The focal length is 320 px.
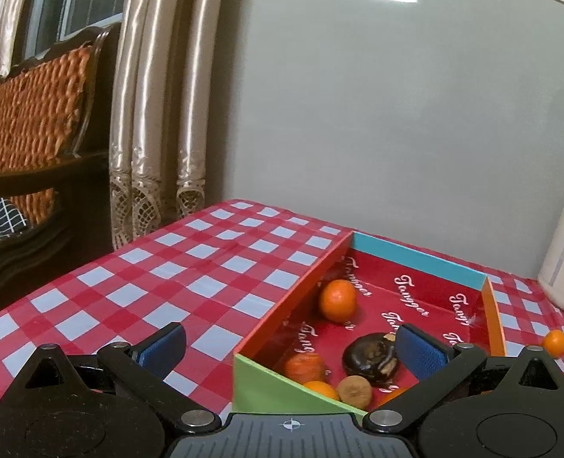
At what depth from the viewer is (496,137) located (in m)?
0.423

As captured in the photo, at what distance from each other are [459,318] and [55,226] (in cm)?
76.2

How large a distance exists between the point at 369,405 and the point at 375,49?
0.522m

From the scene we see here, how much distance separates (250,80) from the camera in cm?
57.9

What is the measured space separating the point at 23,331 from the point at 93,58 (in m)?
0.627

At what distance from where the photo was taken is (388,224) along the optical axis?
54.5 centimetres

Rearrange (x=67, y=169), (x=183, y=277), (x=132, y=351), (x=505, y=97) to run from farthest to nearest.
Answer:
1. (x=67, y=169)
2. (x=505, y=97)
3. (x=183, y=277)
4. (x=132, y=351)

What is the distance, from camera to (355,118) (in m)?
0.519

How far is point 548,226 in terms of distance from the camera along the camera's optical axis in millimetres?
414

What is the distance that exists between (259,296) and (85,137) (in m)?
0.572

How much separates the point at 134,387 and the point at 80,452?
0.093ft

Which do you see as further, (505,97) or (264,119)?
(264,119)

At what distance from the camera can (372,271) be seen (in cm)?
34.7

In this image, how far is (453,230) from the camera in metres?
0.497

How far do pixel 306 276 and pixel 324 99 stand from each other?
0.396m

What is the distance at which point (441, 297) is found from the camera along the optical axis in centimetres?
31.5

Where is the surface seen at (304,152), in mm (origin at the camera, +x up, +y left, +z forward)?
(141, -40, 576)

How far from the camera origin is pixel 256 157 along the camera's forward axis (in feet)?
2.031

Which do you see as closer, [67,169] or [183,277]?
[183,277]

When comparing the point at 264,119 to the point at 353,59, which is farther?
the point at 264,119

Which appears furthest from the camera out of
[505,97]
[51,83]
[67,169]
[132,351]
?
[51,83]

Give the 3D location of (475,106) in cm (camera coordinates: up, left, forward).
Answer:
(20.5, -31.1, 42.6)

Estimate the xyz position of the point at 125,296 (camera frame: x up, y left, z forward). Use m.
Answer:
(-0.062, 0.149, 0.275)
